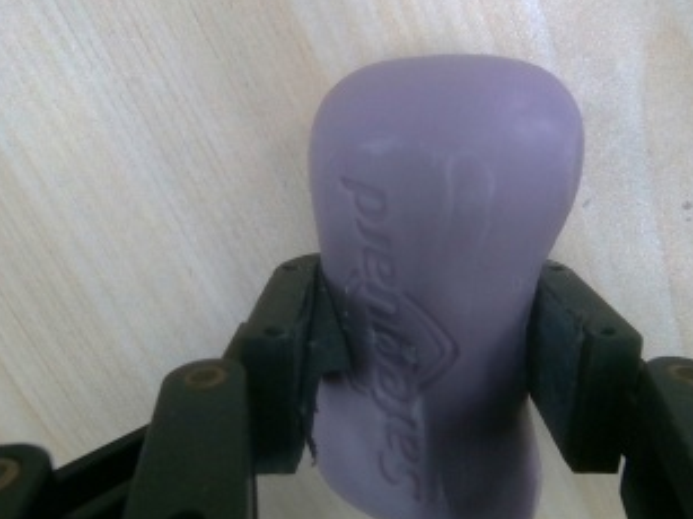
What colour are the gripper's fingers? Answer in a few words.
Black or very dark grey
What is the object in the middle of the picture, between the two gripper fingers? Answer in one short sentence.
It is a bar of Safeguard soap.
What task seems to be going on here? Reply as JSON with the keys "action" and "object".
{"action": "grasping", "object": "bar of soap"}
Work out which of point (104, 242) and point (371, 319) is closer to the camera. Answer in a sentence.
Of point (104, 242) and point (371, 319), the lower depth value goes to point (371, 319).
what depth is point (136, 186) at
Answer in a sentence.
Point (136, 186) is at a depth of 0.129 meters.
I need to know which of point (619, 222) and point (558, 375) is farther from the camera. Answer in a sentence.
Comparing how far point (619, 222) and point (558, 375) are from the camera, the farther is point (619, 222).
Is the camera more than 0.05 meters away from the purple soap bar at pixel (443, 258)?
Yes.
